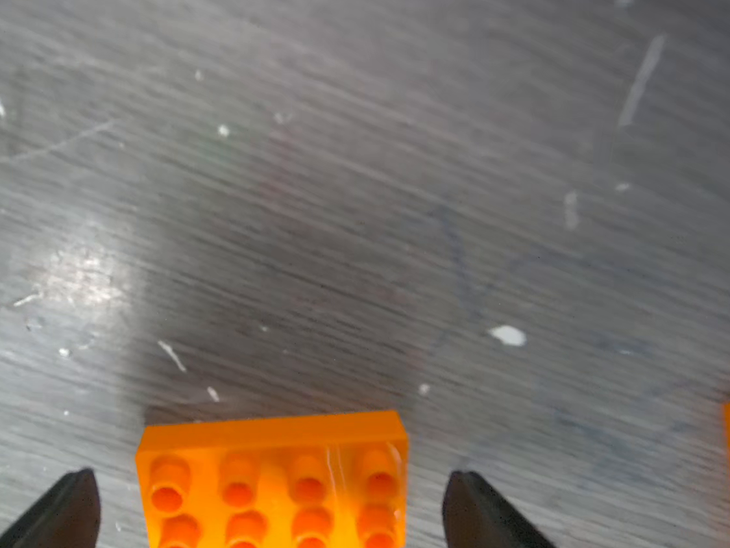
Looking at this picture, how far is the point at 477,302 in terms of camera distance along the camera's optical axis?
105 millimetres

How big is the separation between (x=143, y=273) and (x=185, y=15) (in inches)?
1.96

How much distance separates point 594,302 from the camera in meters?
0.110

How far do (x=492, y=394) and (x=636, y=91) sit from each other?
0.221ft

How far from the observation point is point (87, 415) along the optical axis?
9.8cm

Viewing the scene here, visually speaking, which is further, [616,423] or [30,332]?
[616,423]

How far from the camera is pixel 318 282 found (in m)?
0.097

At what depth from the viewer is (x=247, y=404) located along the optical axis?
4.11 inches

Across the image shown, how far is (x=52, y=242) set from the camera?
8.3 centimetres

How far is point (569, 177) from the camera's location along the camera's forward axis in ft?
0.323

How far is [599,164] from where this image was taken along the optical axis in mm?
98

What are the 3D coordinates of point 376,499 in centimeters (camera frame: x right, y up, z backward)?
(0.1, -4.7, -10.4)

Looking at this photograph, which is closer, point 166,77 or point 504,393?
point 166,77

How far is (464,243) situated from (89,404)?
9.4cm

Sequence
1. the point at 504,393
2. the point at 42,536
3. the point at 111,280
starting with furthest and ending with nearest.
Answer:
the point at 504,393 → the point at 111,280 → the point at 42,536

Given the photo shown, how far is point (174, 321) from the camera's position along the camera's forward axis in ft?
0.307

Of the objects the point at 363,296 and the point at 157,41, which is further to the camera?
the point at 363,296

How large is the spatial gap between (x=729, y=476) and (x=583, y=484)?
1.47 inches

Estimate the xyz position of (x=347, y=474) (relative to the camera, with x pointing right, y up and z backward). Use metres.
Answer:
(-0.005, -0.043, -0.104)

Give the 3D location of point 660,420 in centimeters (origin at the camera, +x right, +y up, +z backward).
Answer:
(7.0, -3.3, -12.4)

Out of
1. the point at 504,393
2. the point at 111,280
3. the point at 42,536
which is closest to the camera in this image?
the point at 42,536

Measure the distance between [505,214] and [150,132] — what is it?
0.075 metres
